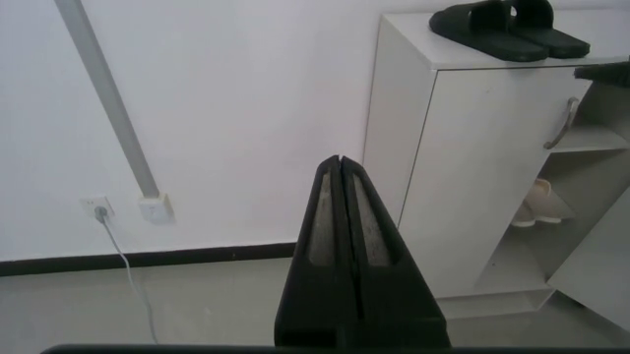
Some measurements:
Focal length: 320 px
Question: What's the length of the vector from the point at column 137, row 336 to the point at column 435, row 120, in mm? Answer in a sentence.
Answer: The vector from the point at column 137, row 336 to the point at column 435, row 120 has a length of 979 millimeters.

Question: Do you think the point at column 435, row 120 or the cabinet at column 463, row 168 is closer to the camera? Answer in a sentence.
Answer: Between the point at column 435, row 120 and the cabinet at column 463, row 168, the one closer to the camera is the point at column 435, row 120.

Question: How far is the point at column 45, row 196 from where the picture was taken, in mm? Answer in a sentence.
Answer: The point at column 45, row 196 is at a depth of 884 millimeters.

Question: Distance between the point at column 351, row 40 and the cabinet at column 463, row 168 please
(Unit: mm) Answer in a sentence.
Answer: Between the point at column 351, row 40 and the cabinet at column 463, row 168, the distance is 374 millimeters.

